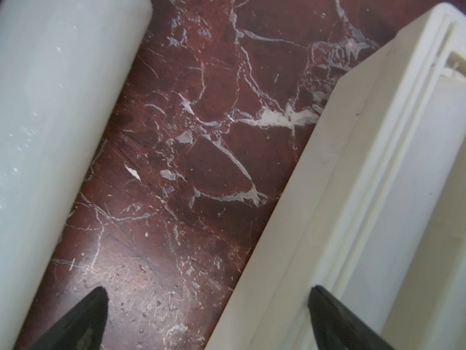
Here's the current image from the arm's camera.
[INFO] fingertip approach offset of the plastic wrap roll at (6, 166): 0.03m
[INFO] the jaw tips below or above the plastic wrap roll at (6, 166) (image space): Below
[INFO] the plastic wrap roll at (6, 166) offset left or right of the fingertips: 0.10m left
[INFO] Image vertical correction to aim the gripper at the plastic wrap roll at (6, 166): Up
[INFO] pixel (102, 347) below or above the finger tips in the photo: Below
